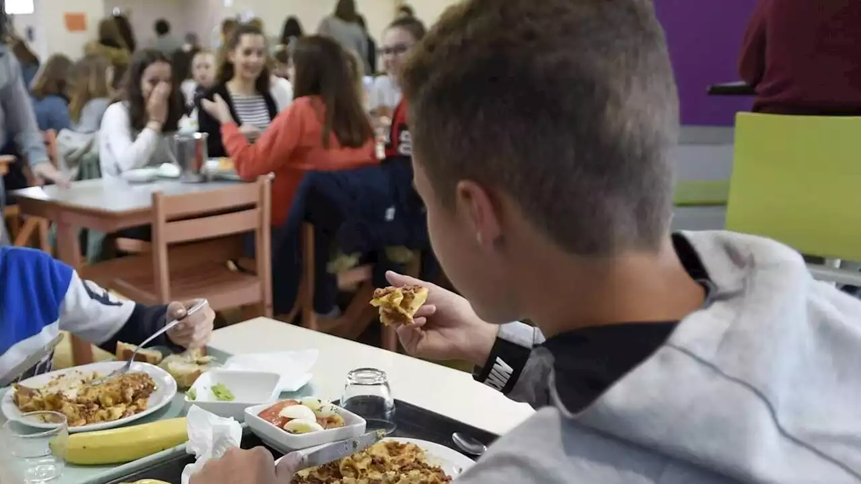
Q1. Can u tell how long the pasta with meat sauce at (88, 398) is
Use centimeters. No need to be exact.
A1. It measures roughly 17 centimeters.

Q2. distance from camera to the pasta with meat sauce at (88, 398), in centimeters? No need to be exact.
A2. I'd say 154 centimeters.

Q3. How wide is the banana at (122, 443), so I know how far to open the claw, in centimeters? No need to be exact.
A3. 4 centimeters or so.

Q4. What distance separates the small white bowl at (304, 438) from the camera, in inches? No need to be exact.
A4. 56 inches from the camera.

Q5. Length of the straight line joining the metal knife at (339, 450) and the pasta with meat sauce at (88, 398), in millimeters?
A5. Best guess: 364 millimeters.

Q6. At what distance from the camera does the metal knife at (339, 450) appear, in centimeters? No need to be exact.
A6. The depth is 138 centimeters.

